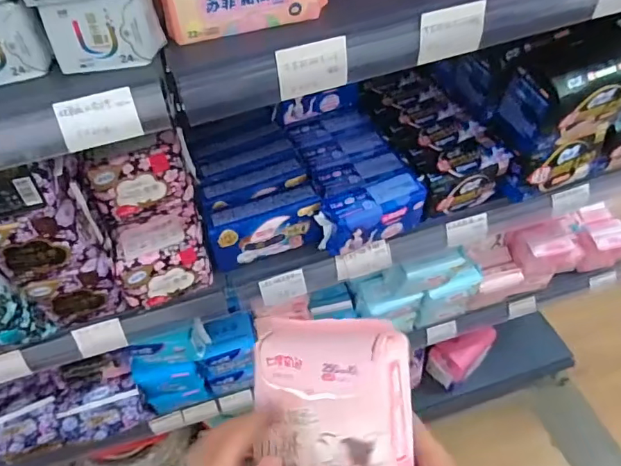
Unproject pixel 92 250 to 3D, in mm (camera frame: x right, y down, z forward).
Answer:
(-282, 22, 574)

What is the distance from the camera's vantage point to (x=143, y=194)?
621mm

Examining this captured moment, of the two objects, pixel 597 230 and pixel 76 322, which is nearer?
pixel 76 322

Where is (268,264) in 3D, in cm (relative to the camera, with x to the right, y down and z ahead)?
(-6.8, 5.0, 72.7)

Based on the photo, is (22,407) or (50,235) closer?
(50,235)

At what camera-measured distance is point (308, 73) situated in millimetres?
452

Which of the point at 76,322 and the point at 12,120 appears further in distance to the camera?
the point at 76,322

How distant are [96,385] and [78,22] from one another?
650 mm

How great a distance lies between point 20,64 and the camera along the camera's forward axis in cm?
41.6

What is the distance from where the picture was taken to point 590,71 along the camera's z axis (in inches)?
24.10

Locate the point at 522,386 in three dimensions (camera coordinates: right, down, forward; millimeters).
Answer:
(639, 468, 1487)

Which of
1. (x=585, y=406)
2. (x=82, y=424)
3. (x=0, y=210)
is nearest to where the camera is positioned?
(x=0, y=210)

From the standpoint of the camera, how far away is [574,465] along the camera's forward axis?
139.4 centimetres

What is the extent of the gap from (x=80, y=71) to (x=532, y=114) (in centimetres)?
57.3

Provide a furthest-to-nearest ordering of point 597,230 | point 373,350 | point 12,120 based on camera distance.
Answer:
1. point 597,230
2. point 12,120
3. point 373,350

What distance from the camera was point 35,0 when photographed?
0.362m

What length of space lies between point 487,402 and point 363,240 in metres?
1.091

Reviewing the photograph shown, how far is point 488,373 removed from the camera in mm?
1517

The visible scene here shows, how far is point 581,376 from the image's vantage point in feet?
5.400

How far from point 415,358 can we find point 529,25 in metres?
0.887

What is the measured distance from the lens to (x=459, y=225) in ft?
2.530

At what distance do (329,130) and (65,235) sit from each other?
452mm

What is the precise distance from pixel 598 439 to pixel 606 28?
3.975 feet
